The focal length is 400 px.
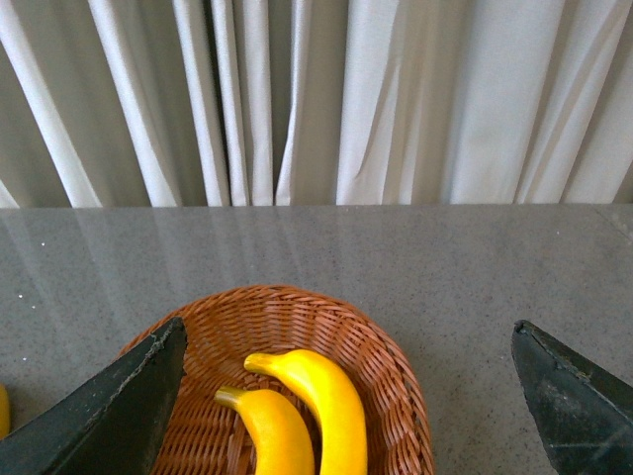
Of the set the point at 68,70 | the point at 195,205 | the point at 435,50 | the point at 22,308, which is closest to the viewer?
the point at 22,308

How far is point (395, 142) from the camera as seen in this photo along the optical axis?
57.5 centimetres

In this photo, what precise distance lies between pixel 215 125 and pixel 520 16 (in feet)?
1.401

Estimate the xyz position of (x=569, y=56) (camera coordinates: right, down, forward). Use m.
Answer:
(0.325, -0.239, 0.502)

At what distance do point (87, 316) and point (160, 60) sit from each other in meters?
0.366

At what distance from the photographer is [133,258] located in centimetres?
53.9

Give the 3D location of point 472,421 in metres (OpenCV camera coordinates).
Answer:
(0.132, 0.152, 0.332)

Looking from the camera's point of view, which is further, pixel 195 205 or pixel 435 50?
pixel 195 205

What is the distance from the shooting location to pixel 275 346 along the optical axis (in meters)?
0.376

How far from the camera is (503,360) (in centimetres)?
38.3

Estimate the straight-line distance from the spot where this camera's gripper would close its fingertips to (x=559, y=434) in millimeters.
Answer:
51

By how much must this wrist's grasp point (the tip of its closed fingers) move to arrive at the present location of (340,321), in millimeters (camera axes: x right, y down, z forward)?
(13, 47, 247)

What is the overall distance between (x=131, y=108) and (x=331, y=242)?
1.145ft

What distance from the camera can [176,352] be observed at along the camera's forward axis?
9.2 centimetres

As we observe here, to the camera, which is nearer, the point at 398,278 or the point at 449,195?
the point at 398,278

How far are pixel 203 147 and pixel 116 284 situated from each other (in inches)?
9.45

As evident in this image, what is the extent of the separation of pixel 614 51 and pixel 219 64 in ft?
1.674

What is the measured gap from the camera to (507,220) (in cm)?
60.6

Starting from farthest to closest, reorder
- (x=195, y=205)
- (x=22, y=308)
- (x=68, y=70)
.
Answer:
(x=195, y=205)
(x=68, y=70)
(x=22, y=308)

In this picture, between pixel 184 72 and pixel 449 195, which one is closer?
pixel 184 72

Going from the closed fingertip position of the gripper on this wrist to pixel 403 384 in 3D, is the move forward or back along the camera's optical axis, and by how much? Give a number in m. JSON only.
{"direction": "forward", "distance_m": 0.179}

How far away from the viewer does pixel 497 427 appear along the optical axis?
32.5 centimetres

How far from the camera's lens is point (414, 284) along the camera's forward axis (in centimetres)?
48.2

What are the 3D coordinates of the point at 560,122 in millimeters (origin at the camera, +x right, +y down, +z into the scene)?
(342, -169, 547)

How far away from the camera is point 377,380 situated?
0.309 m

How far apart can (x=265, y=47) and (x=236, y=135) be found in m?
0.130

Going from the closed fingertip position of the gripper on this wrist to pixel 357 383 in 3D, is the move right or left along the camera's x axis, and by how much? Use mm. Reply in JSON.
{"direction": "right", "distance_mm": 26}
